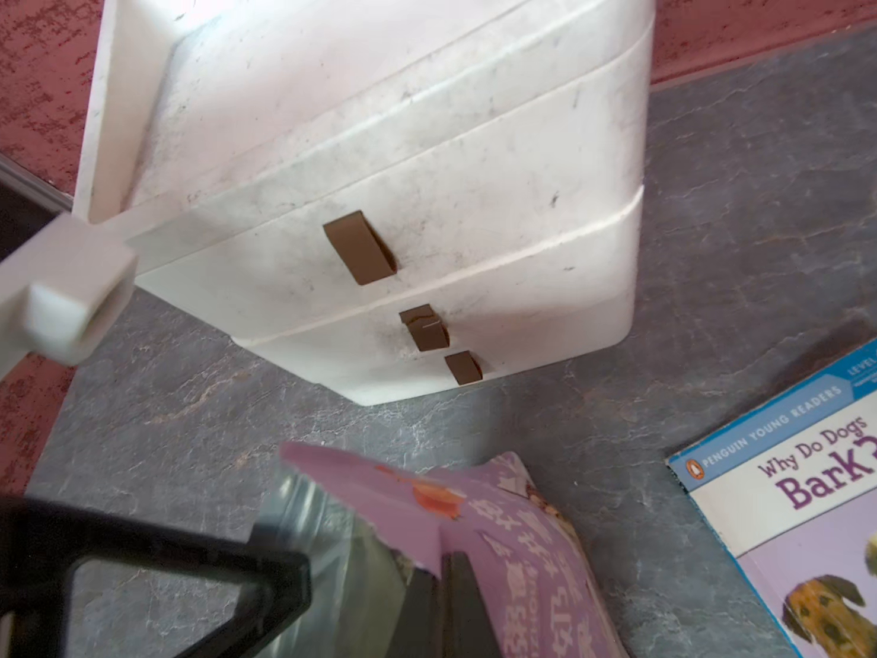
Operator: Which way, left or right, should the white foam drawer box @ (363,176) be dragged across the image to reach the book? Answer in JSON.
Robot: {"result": "right"}
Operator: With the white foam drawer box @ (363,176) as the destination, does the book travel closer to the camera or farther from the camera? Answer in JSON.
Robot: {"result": "closer"}
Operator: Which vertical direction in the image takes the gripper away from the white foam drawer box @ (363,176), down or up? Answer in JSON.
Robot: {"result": "down"}
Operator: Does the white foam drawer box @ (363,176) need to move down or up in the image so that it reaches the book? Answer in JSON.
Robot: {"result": "down"}
